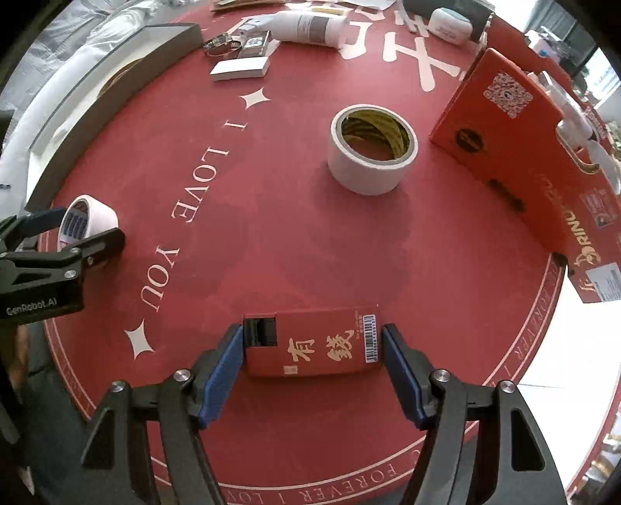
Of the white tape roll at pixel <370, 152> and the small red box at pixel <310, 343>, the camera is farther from the white tape roll.
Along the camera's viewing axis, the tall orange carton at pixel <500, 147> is 0.115 metres out.
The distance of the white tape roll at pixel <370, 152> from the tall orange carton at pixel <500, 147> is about 0.100 metres.
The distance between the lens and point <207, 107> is 0.163 metres.
